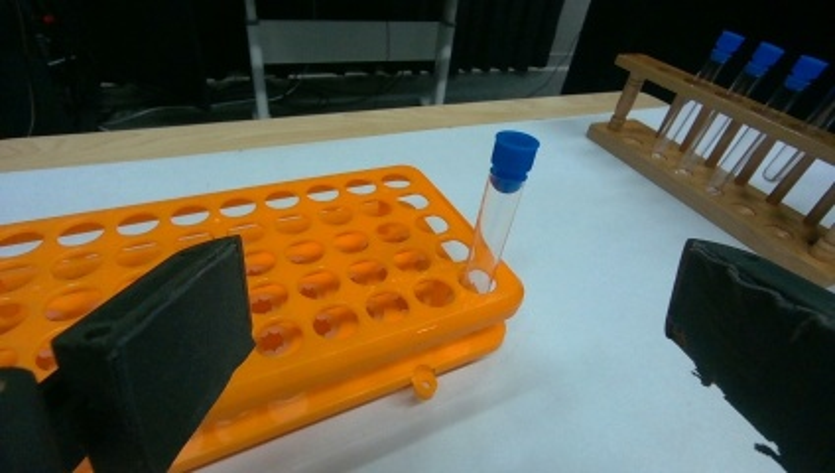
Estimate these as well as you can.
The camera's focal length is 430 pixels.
Measured against the wooden rack near (784, 233), does the blue-capped test tube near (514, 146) sit left or right in the frame? Answer in JSON. -> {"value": "left"}
To bring the orange rack near (369, 322) to the wooden rack near (784, 233), should the robot move it toward the left or the right side of the image? Answer in JSON. -> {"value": "right"}
Image question: is the blue-capped test tube up or down from the orange rack near (369, 322)? Answer in JSON. -> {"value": "up"}
To reach the orange rack near (369, 322), which is stationary, would the wooden rack near (784, 233) move closer to the camera or farther from the camera? Answer in JSON. -> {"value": "closer"}
